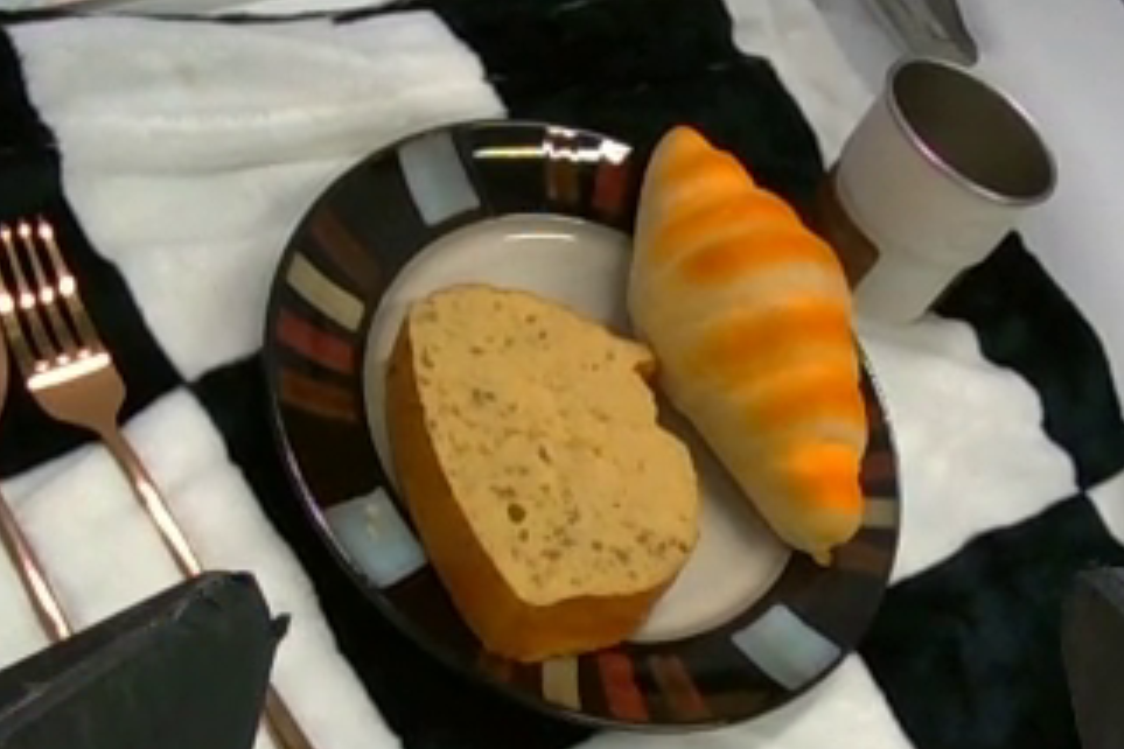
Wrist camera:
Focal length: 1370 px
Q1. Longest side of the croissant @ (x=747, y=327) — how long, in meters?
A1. About 0.121 meters

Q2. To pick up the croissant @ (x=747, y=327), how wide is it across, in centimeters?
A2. About 7.2 centimeters

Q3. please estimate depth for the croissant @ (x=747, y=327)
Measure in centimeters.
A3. About 44.2 centimeters

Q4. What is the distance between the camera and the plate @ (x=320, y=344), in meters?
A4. About 0.404 meters

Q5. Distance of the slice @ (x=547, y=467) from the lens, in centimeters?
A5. About 40.5 centimeters

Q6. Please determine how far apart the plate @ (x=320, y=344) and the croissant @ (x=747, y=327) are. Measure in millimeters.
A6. About 133 millimeters

